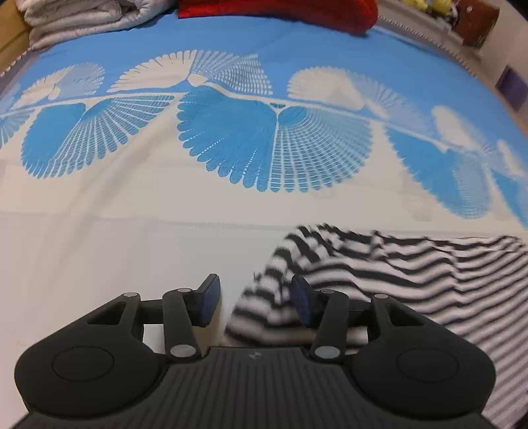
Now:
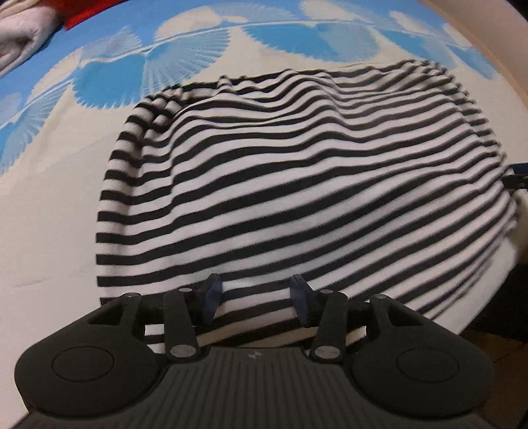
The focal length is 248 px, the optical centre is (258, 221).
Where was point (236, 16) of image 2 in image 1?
[377, 105]
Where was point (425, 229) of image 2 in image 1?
out of view
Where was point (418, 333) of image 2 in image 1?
on the gripper
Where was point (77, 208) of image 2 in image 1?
hidden
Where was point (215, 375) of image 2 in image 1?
on the gripper
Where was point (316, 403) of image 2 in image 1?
on the gripper
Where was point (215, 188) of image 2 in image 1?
hidden
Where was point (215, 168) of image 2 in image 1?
hidden
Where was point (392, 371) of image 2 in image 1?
on the gripper
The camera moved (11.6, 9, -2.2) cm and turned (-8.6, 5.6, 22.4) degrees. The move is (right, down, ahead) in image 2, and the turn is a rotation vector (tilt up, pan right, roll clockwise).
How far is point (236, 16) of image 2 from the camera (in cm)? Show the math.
Match in image 1: (377, 105)
Lens distortion: too large to triangulate
Depth by eye ≈ 36.4 cm
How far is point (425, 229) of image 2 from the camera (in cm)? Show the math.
Match in image 1: out of view, so can't triangulate
Depth by eye ≈ 14.8 cm
